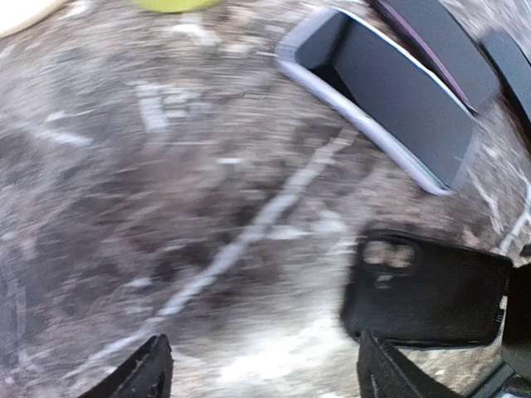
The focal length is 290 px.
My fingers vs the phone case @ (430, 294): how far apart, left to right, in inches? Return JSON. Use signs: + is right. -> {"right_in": 4.6}
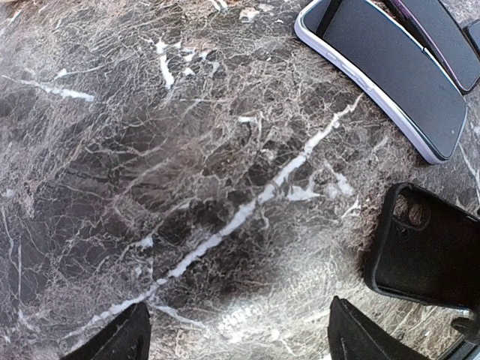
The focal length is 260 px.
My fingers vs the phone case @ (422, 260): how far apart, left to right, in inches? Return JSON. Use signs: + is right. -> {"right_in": 5.2}
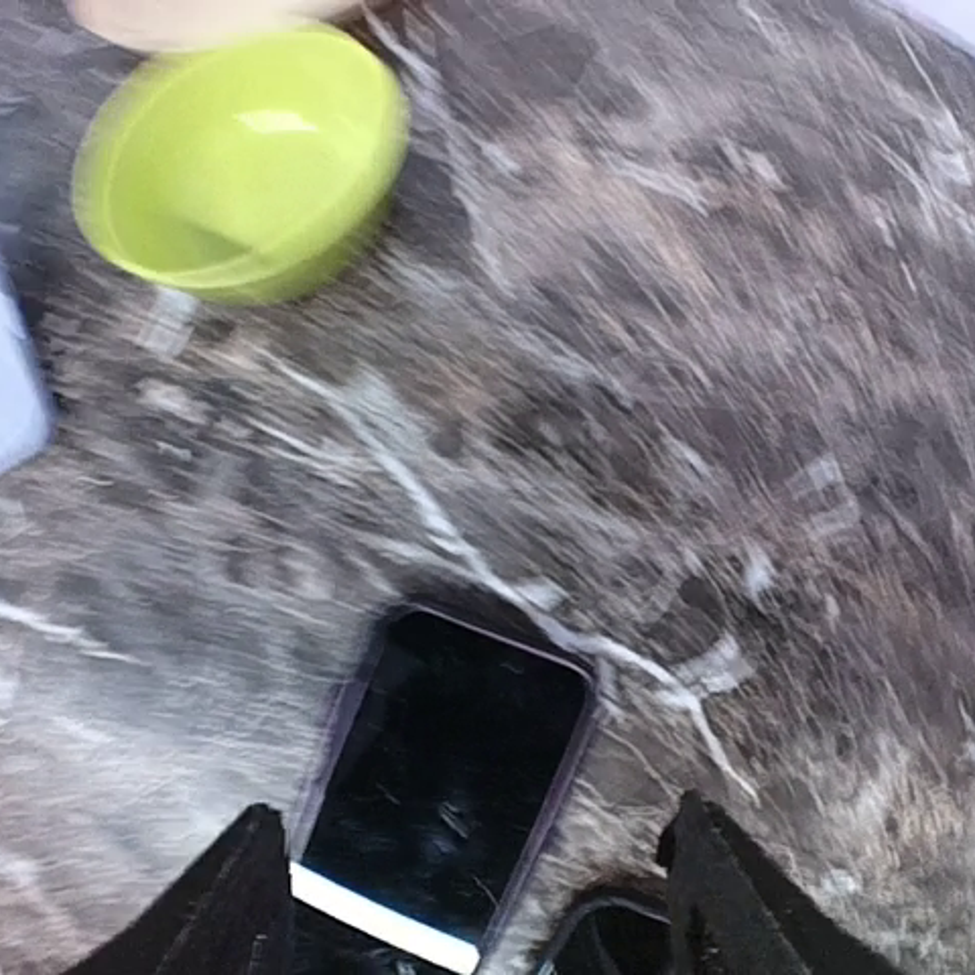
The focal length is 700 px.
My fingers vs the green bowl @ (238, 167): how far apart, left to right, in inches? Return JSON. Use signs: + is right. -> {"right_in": -3.8}
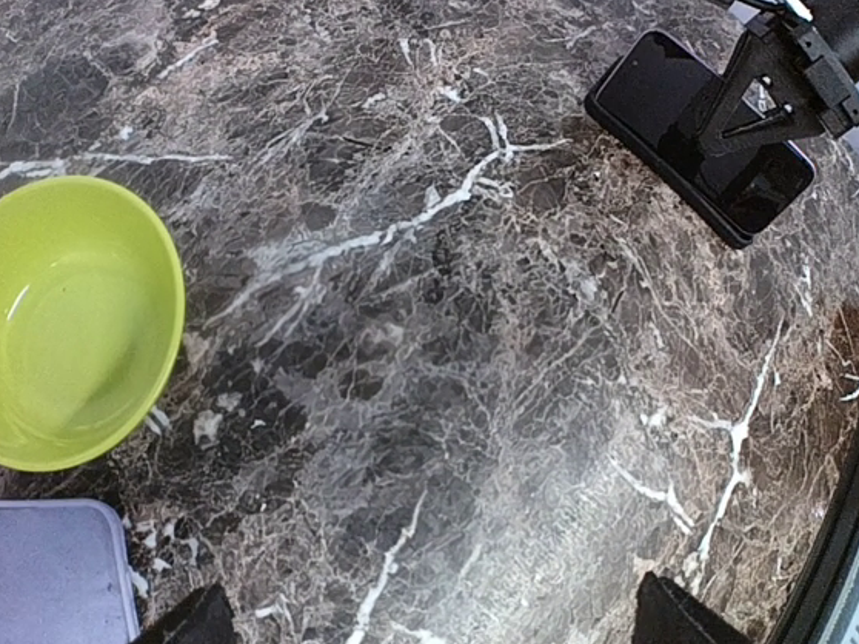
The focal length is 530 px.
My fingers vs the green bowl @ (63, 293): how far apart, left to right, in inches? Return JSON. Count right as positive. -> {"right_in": -6.3}
